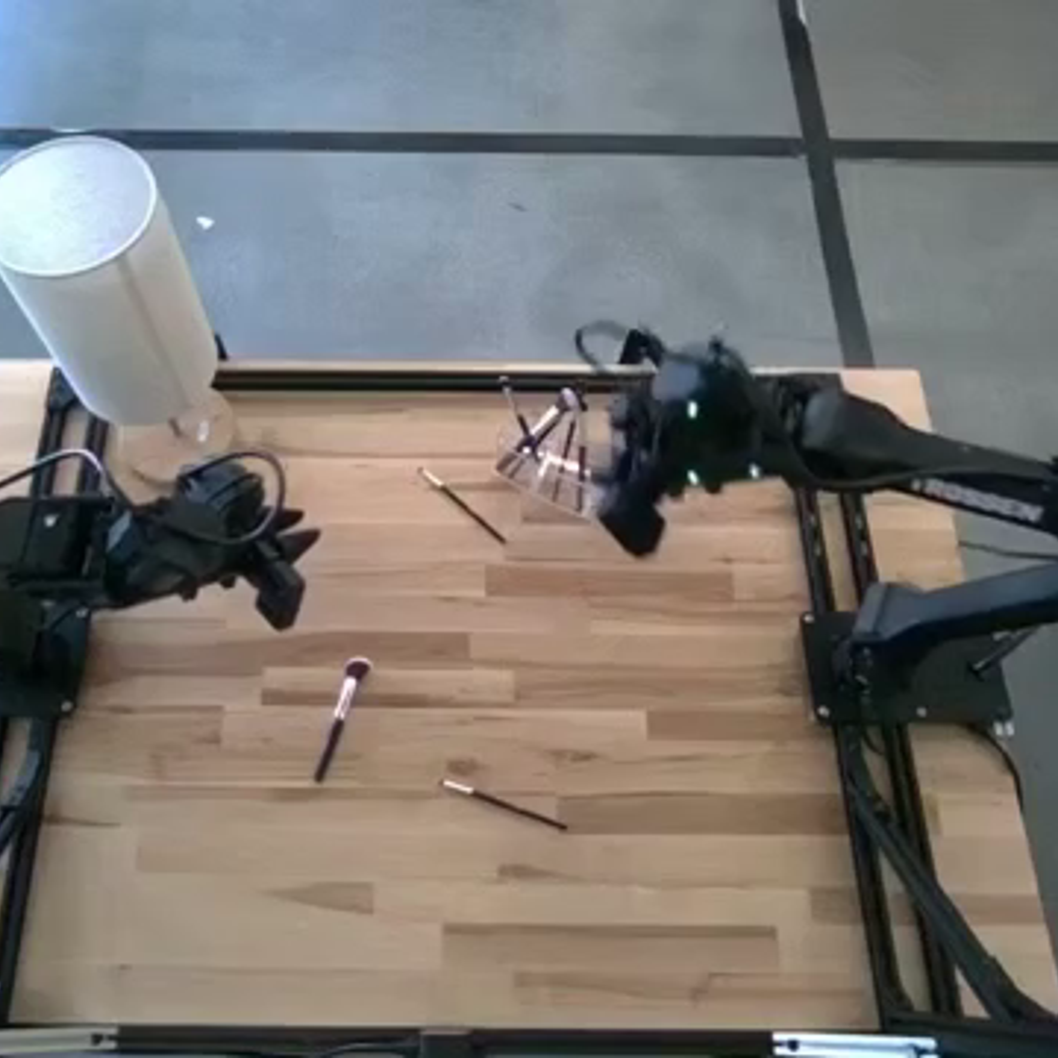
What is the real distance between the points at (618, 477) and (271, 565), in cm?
32.3
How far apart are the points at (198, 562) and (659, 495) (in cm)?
42.4
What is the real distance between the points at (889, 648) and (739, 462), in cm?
27.7
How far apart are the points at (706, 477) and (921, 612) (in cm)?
26.1
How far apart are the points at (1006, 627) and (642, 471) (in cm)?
33.7
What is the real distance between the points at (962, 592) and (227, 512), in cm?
65.4
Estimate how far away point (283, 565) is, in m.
0.789
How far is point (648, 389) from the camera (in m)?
0.821
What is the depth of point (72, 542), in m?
0.717
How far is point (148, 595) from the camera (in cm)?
75.8
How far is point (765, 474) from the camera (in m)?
0.777
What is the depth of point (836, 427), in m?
0.718
